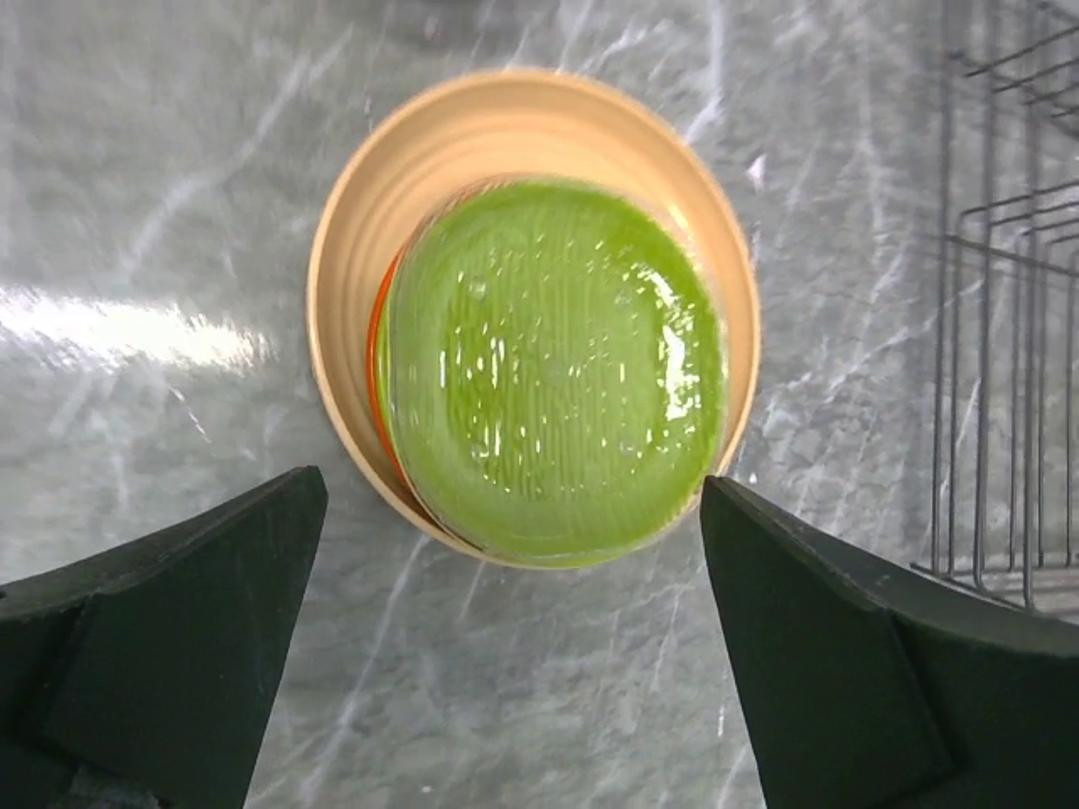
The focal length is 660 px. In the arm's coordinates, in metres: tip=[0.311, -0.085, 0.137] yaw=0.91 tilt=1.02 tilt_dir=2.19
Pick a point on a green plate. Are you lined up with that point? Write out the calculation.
Green plate: at (552, 361)
Spot straight below the gripper: (414, 476)
Offset right in the picture ≈ 0.056 m
Offset up in the picture ≈ 0.046 m
Picture right, in the arm's axes = (cos(yaw), sin(yaw)) = (cos(0.91), sin(0.91)) = (0.614, 0.790)
Picture up, in the arm's axes = (-sin(yaw), cos(yaw)) = (-0.790, 0.614)
Move = offset right × picture right + offset up × picture up = 0.056 × (0.614, 0.790) + 0.046 × (-0.790, 0.614) = (-0.002, 0.072) m
Goal = tip + move = (0.311, -0.085) + (-0.002, 0.072) = (0.309, -0.013) m
Distance to move = √((-0.002)² + 0.072²) = 0.072 m
Lined up (within 0.02 m)? 0.072 ≥ 0.02, so no
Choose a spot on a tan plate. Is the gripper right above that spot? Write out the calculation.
Tan plate: at (518, 122)
Spot straight below the gripper: (414, 476)
Offset right in the picture ≈ 0.044 m
Offset up in the picture ≈ 0.146 m
Picture right, in the arm's axes = (cos(yaw), sin(yaw)) = (cos(0.91), sin(0.91)) = (0.614, 0.790)
Picture up, in the arm's axes = (-sin(yaw), cos(yaw)) = (-0.790, 0.614)
Move = offset right × picture right + offset up × picture up = 0.044 × (0.614, 0.790) + 0.146 × (-0.790, 0.614) = (-0.088, 0.124) m
Goal = tip + move = (0.311, -0.085) + (-0.088, 0.124) = (0.223, 0.039) m
Distance to move = √((-0.088)² + 0.124²) = 0.152 m
Lined up (within 0.02 m)? 0.152 ≥ 0.02, so no
